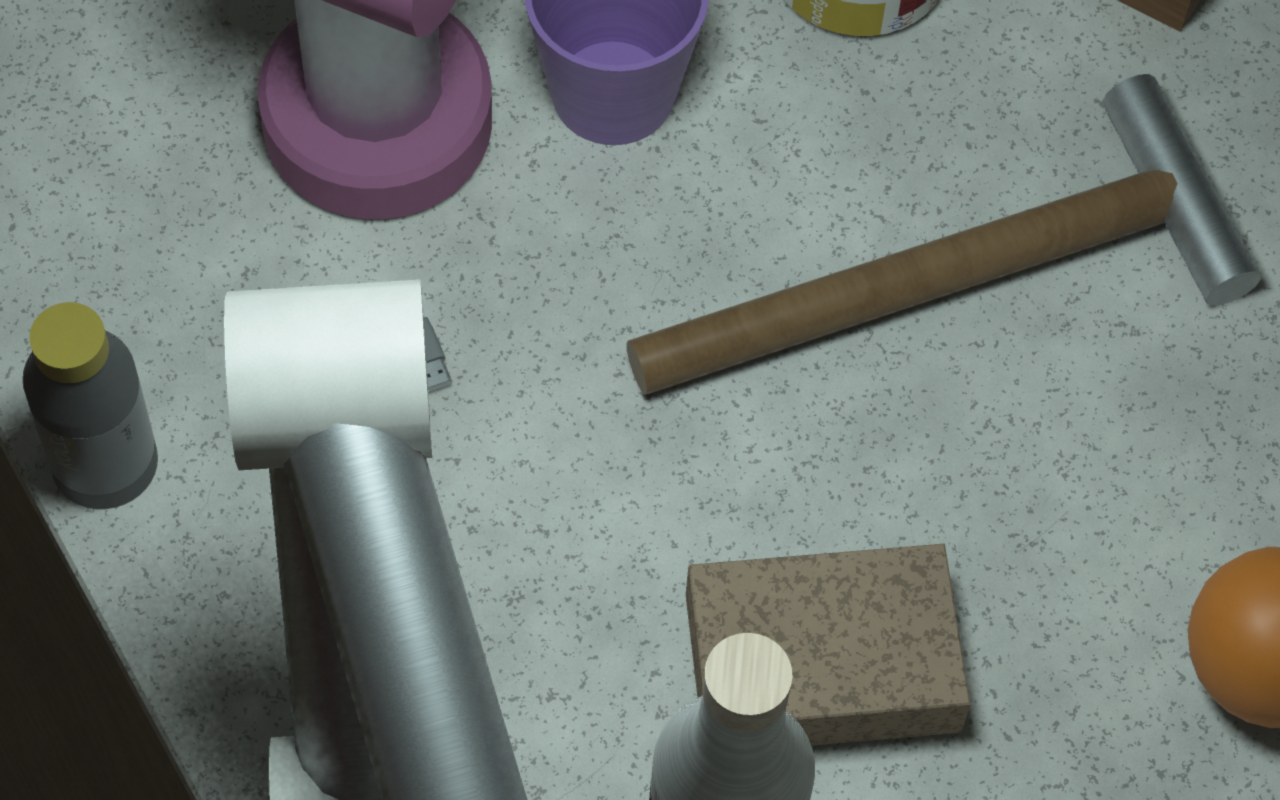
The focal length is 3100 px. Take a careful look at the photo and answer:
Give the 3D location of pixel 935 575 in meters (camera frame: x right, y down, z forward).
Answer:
(0.123, 0.073, 1.292)

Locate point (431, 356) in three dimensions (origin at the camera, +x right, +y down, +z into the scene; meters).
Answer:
(-0.091, -0.019, 1.360)

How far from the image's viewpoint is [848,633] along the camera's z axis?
127.9cm

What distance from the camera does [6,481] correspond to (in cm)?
222.5

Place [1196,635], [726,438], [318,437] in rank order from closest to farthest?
[318,437], [1196,635], [726,438]

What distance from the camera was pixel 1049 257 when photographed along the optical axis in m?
1.39

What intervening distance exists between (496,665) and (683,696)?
0.08 metres

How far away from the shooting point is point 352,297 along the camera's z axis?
1075 millimetres

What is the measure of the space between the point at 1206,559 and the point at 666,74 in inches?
12.43

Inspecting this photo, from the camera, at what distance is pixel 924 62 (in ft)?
4.74

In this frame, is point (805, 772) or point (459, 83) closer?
point (805, 772)

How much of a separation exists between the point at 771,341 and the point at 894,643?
0.511 ft

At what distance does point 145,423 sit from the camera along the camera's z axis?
4.275 ft

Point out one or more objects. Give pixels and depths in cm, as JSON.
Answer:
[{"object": "bottle", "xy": [88, 408], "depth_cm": 125.5}, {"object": "hammer", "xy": [984, 253], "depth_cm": 137.3}]

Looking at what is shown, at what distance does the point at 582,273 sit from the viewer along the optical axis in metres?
1.39

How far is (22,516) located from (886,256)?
3.324 feet

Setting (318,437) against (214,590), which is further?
(214,590)

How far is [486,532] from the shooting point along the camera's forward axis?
1.33m
